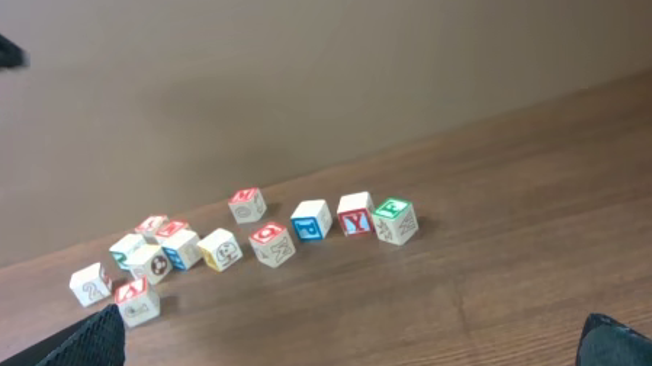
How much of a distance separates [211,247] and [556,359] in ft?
1.089

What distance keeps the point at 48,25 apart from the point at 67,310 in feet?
1.057

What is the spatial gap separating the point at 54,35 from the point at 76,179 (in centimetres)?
18.6

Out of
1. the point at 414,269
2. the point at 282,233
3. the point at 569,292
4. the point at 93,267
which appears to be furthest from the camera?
the point at 93,267

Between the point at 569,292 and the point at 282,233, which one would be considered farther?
the point at 282,233

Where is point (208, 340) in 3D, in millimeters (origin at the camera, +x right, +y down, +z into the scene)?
(-99, 133, 409)

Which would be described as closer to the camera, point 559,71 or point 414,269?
point 414,269

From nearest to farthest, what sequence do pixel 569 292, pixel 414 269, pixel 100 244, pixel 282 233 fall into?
pixel 569 292 < pixel 414 269 < pixel 282 233 < pixel 100 244

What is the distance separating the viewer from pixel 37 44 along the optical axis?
55.9cm

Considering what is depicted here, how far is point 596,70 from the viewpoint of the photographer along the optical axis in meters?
0.583

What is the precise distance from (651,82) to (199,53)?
0.556m

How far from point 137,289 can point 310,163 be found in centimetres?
26.6

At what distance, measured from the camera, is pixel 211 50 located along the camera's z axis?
566 mm

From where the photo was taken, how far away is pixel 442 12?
55.0 centimetres

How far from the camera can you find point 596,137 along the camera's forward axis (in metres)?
0.488

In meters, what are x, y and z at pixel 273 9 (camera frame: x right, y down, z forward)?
(-0.061, -0.203, 0.546)

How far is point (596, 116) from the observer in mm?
525

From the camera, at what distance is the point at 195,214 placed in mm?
640

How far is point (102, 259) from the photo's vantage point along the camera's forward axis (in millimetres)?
613

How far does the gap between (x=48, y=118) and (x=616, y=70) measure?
2.378 feet

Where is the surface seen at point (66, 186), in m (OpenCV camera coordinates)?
(-0.344, 0.004, 0.642)

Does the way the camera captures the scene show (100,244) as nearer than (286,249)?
No

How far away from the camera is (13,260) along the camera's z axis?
2.262 feet
